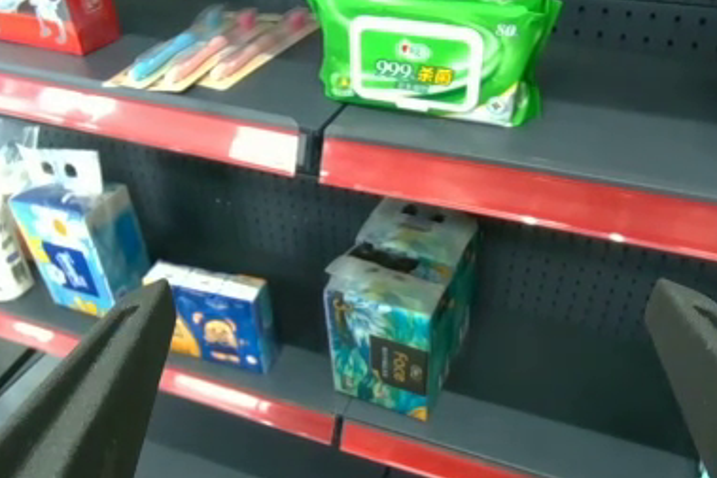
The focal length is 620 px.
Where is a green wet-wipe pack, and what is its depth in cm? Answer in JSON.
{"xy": [434, 42], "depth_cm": 50.4}
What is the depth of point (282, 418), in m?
0.815
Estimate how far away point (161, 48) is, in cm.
62.6
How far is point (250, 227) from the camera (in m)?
0.958
